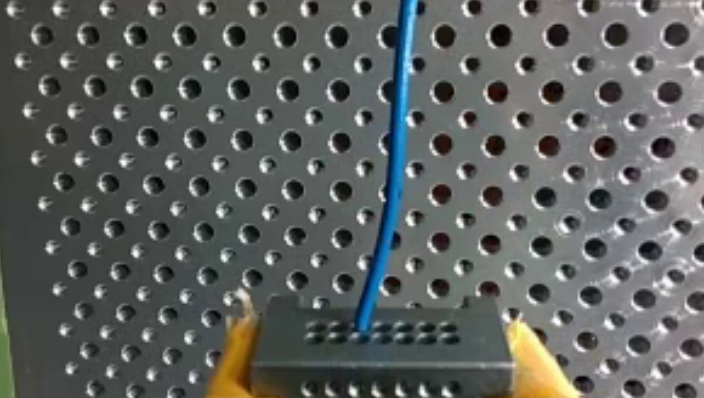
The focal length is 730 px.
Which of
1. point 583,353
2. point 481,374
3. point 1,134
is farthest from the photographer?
point 1,134

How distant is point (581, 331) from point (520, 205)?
0.193 ft

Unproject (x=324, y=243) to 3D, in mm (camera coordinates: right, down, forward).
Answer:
(-12, 19, 303)

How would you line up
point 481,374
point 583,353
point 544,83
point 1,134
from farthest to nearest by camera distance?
1. point 1,134
2. point 583,353
3. point 544,83
4. point 481,374

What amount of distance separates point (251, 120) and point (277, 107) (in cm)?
1.2

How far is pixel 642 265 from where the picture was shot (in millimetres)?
281

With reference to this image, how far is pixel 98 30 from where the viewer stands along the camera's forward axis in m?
0.296

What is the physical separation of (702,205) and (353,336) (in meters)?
0.204

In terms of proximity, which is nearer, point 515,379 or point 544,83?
point 515,379

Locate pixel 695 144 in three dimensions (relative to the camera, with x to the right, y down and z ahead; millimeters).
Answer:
(125, -20, 265)

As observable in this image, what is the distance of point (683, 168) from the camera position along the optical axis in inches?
10.57

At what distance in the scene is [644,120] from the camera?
268mm

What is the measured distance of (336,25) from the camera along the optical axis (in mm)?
278

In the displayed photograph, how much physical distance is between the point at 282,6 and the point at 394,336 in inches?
7.46

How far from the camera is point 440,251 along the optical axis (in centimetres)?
29.6

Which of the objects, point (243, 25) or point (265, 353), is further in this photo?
point (243, 25)

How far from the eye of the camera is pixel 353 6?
0.275m

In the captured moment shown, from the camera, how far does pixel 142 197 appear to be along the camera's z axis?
12.27 inches

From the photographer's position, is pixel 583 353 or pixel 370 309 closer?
pixel 370 309

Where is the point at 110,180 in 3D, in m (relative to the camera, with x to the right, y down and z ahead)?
(-0.103, -0.008, 0.316)

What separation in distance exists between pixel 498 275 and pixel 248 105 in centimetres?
12.1

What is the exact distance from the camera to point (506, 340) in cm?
11.6

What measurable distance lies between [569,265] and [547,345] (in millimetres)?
35
